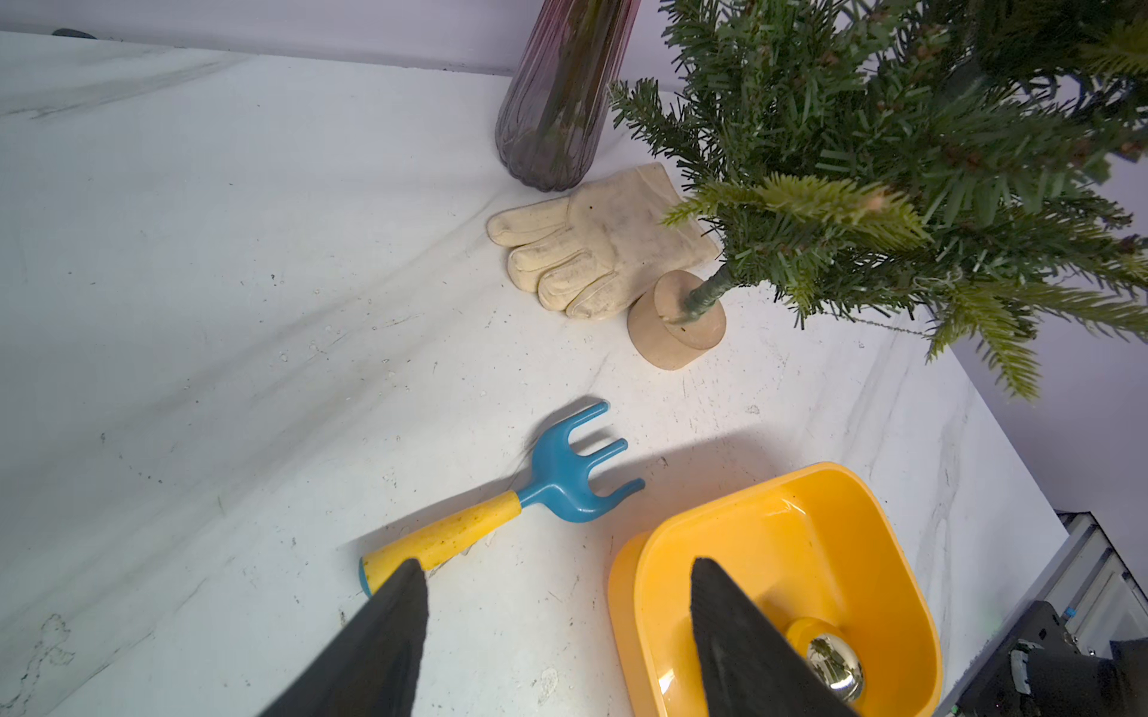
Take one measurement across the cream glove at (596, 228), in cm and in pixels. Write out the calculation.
Real span: about 12.7 cm
Edges: (576, 188), (633, 301)
Apparent span = sqrt((633 - 576)^2 + (301 - 188)^2) = 127 px
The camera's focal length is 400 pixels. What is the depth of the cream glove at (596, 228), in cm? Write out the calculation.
Depth = focal length * real span / apparent span = 400 * 12.7 / 127 = 40.0 cm
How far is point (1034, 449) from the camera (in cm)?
56.9
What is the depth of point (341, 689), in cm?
6.1
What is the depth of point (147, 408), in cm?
24.3
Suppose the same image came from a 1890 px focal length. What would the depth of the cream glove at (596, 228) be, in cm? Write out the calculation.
Depth = focal length * real span / apparent span = 1890 * 12.7 / 127 = 189.0 cm
